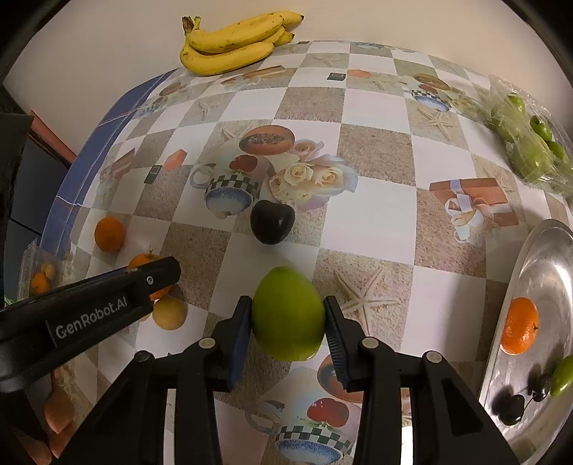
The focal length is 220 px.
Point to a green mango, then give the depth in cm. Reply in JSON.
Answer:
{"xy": [288, 315], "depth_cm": 10.0}

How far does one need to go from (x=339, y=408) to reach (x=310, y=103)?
0.261m

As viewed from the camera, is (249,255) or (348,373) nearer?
(348,373)

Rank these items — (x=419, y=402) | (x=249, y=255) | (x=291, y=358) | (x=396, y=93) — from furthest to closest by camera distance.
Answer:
(x=396, y=93) > (x=249, y=255) > (x=291, y=358) > (x=419, y=402)

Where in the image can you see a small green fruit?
(562, 376)

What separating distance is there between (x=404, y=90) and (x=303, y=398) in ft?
1.010

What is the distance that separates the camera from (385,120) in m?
0.167

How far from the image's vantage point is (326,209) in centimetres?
15.2

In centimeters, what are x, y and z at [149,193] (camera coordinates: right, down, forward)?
(-14.5, -5.6, 19.9)

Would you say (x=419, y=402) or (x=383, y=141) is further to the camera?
(x=383, y=141)

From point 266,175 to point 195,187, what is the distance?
6.8 centimetres

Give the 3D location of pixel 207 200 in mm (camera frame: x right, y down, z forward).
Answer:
(-66, -39, 177)

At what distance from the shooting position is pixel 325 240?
14.5 cm

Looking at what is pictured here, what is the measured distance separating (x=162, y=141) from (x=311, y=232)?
0.743 feet

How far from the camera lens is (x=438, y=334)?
11.0 cm

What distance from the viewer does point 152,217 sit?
18.7cm

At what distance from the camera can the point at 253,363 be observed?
128mm

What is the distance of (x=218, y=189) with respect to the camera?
0.177 metres

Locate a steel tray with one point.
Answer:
(548, 258)

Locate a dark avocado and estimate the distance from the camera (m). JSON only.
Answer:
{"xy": [272, 222], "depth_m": 0.134}

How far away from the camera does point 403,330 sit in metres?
0.117
